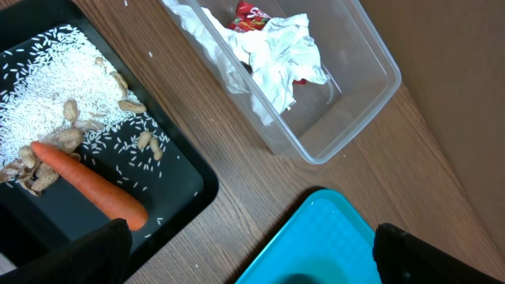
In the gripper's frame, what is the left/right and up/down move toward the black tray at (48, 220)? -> Left by 214 millimetres, down by 117 millimetres.
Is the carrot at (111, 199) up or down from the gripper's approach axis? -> Down.
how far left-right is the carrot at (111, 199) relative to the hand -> Left by 146 millimetres.
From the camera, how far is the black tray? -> 264 millimetres.
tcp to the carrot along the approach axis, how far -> 139 millimetres.
